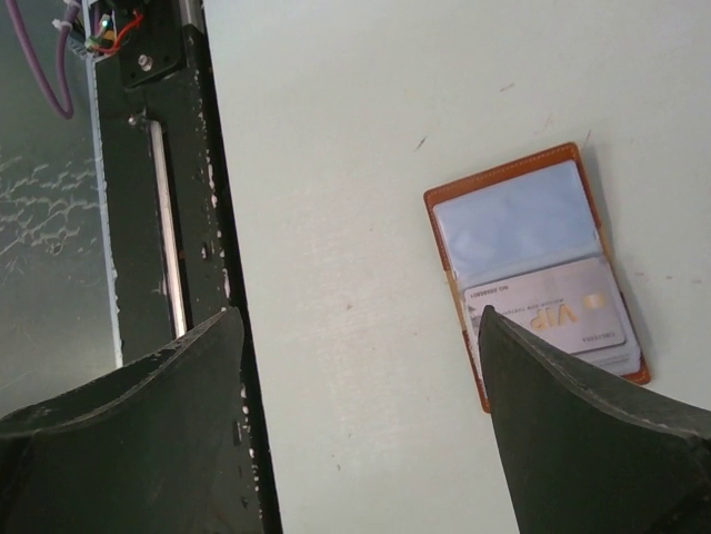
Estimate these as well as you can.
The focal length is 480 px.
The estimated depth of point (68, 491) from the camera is 62 mm.
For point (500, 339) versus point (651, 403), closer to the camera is point (651, 403).
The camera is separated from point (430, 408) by 334 mm.
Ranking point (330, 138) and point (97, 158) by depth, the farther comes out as point (97, 158).
